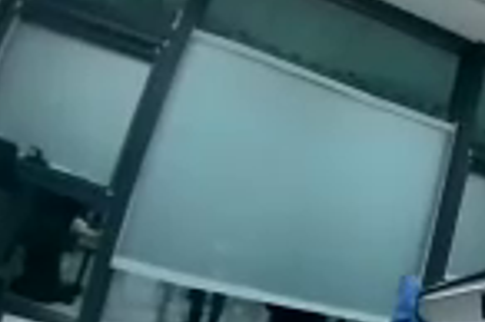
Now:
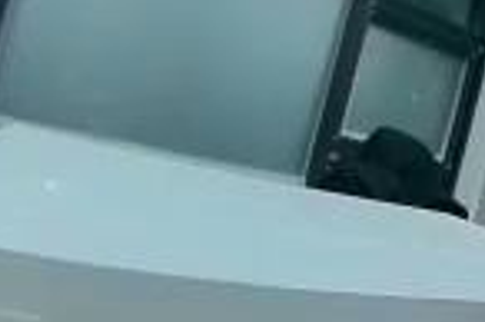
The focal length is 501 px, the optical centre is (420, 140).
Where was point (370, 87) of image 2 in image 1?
[471, 230]
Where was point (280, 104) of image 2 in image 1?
[388, 246]
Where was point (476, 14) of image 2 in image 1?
out of view
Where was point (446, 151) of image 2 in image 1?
out of view
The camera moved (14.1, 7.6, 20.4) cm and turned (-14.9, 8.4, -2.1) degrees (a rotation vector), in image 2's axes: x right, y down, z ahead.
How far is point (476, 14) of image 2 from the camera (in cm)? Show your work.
Same point in image 1: out of view, so can't triangulate
Estimated depth ≈ 339.9 cm
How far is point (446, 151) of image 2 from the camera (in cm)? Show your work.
Same point in image 1: out of view, so can't triangulate
Estimated depth ≈ 329.5 cm
